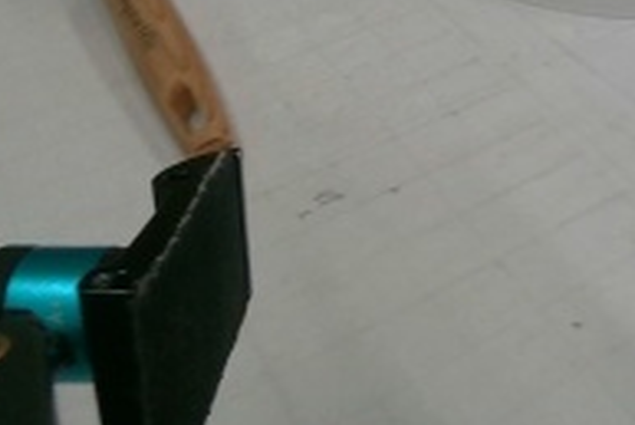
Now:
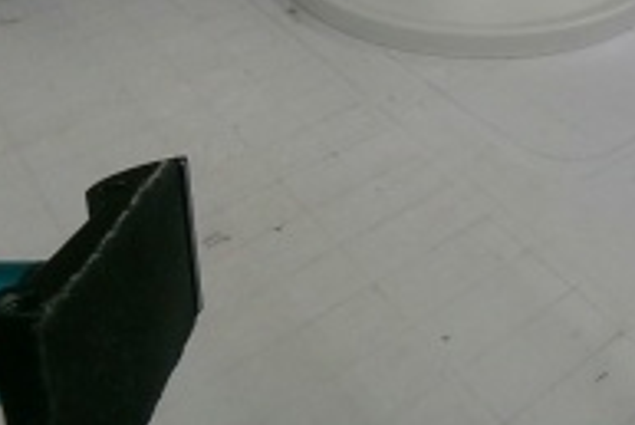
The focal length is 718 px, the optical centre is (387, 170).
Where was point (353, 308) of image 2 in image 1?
[477, 283]
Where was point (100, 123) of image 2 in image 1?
[206, 63]
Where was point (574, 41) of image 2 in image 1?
out of view
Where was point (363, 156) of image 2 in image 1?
[485, 117]
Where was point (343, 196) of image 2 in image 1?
[464, 159]
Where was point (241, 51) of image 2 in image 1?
out of view
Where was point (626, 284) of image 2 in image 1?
out of view
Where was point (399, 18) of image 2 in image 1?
out of view
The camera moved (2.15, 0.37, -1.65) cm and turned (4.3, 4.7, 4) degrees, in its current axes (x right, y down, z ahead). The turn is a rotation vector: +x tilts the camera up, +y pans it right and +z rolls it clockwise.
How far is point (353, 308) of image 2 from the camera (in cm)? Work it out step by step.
Match in image 1: (477, 283)
Lens distortion: small
Without the rotation = (477, 283) rotated by (-4.3, -4.7, -4) degrees = (428, 333)
Parallax in x = 428 - 353 = 75 px
Pixels from centre = 428 - 387 = 41 px
Depth = (focal length * move right - pixels from centre * move ahead) / parallax = (718 * 2.15 - 41 * (-1.65)) / 75 = (1543.7 - (-67.65)) / 75 = 1611.35 / 75 = 21.5 cm
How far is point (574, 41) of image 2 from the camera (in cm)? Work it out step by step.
Match in image 1: out of view, so can't triangulate
Depth ≈ 31.2 cm
